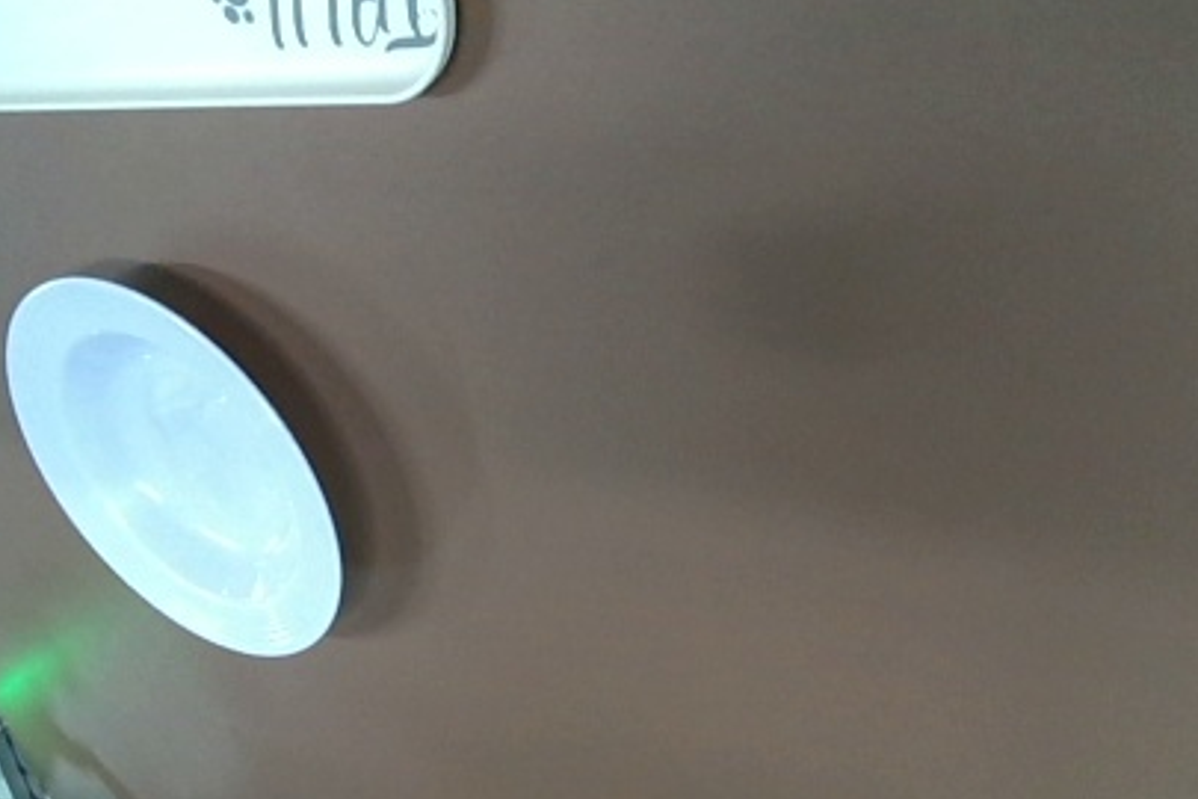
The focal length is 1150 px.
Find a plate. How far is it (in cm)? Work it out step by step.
Pixel: (164, 454)
Opposite edges: (34, 290), (314, 642)
Size in the image = sqrt((314 - 34)^2 + (642 - 290)^2) = 450 px
Actual size: about 21.5 cm
Distance = focal length * actual size / size in the image = 1150 * 21.5 / 450 = 54.9 cm
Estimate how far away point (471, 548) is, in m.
0.54
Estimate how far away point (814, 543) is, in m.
0.43
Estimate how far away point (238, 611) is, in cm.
61.3
